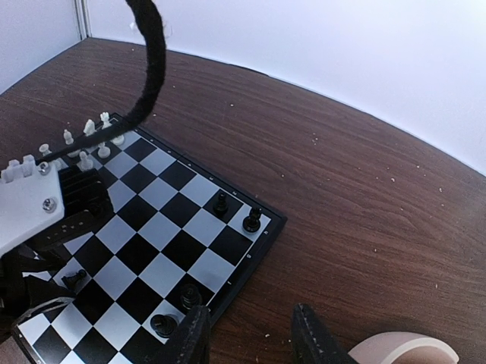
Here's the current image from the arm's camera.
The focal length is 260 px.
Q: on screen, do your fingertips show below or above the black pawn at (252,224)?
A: Below.
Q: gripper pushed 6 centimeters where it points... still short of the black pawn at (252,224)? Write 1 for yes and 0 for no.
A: 1
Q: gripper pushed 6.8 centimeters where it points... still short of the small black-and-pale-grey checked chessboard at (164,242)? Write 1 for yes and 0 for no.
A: 1
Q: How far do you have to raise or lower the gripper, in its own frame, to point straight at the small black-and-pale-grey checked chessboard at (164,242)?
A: 5.9 centimeters down.
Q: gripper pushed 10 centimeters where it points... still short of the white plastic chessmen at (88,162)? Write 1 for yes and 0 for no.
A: 1
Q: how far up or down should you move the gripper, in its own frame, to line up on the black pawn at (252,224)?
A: 5.1 centimeters down.
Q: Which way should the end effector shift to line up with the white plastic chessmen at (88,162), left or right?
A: Left.
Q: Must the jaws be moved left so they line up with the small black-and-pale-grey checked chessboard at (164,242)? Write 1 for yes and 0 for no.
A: 1
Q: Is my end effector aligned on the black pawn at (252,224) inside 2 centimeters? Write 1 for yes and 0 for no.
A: 0
